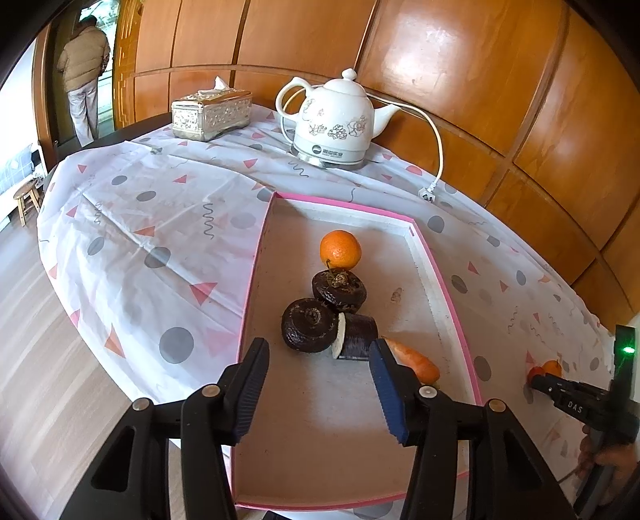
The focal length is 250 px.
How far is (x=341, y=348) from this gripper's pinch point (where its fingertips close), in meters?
0.04

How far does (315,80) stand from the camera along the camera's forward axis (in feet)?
1.50

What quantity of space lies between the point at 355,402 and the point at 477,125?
21.55 inches

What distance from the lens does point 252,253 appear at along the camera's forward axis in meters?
0.25

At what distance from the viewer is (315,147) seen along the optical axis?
1.314ft

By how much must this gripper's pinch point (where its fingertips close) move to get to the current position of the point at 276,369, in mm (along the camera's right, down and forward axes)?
(-31, 33, 42)

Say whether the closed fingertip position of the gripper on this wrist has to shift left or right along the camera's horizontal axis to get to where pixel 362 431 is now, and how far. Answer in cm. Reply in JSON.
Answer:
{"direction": "right", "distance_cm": 3.3}

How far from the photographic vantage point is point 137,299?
179 millimetres

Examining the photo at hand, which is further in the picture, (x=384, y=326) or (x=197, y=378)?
(x=384, y=326)

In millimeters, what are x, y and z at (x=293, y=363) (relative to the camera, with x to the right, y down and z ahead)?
(-18, 64, 179)

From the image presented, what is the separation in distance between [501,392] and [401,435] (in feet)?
0.78

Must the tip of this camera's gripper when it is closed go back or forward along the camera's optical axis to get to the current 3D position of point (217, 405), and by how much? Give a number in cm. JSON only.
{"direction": "back", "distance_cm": 6.2}

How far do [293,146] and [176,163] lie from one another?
0.753ft

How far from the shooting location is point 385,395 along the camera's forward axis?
84 mm

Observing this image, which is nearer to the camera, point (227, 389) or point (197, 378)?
point (227, 389)

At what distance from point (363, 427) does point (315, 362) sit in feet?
0.21

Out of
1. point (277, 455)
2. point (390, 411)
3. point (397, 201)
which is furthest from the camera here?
point (397, 201)

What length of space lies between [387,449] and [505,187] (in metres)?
0.56

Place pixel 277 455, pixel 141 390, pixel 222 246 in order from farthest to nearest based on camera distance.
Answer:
pixel 222 246, pixel 141 390, pixel 277 455

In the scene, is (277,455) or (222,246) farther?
(222,246)

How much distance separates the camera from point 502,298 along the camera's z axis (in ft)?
1.01

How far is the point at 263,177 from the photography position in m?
0.34

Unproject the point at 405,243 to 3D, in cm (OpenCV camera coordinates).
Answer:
(11.6, -4.6, 31.0)

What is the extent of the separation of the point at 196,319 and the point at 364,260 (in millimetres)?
183

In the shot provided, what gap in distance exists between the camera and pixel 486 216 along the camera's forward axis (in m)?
0.45

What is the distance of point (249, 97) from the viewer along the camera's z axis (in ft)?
1.50

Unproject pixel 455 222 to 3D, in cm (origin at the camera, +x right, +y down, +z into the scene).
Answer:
(23.1, -9.4, 36.0)
